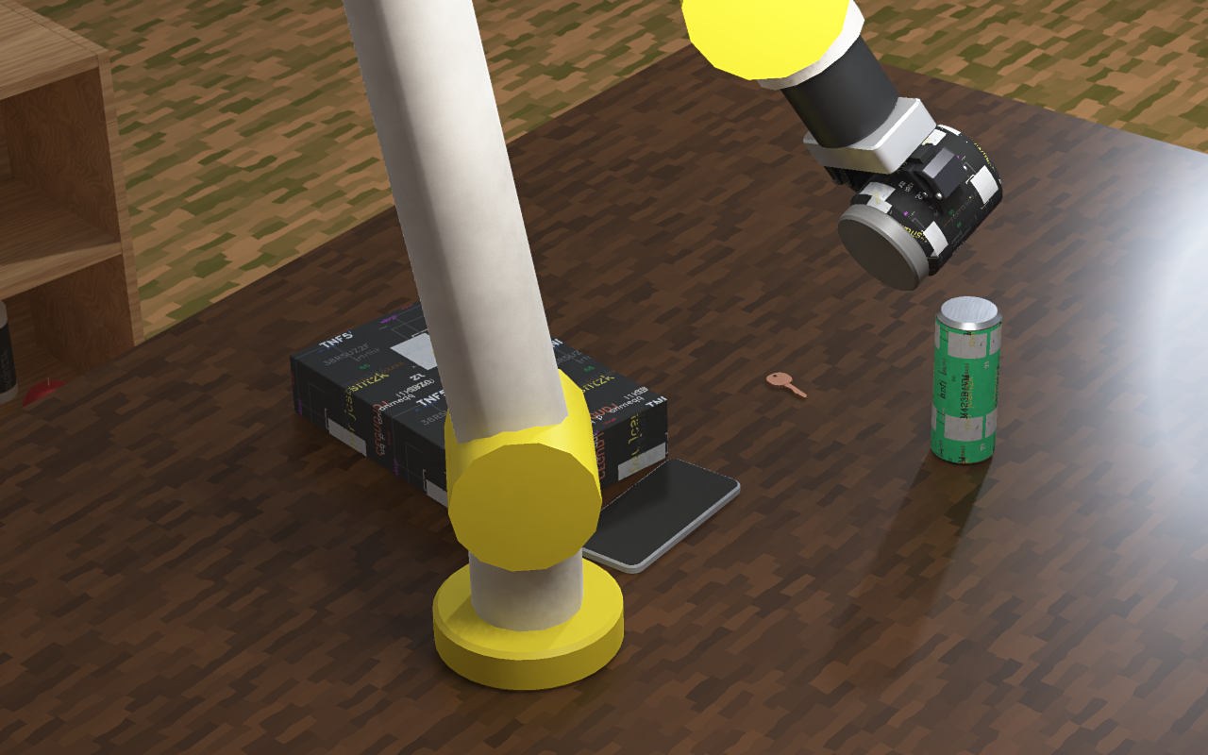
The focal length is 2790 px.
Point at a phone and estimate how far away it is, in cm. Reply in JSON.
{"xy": [657, 514], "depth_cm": 222.7}
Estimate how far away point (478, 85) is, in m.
1.845
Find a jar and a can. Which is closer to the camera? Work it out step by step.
Jar: pixel (912, 223), depth ≈ 189.6 cm
Can: pixel (965, 380), depth ≈ 224.9 cm
Depths: 189.6 < 224.9
Closer: jar
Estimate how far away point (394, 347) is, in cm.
237.3
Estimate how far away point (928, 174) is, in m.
1.865
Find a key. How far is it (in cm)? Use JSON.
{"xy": [783, 383], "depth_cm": 241.1}
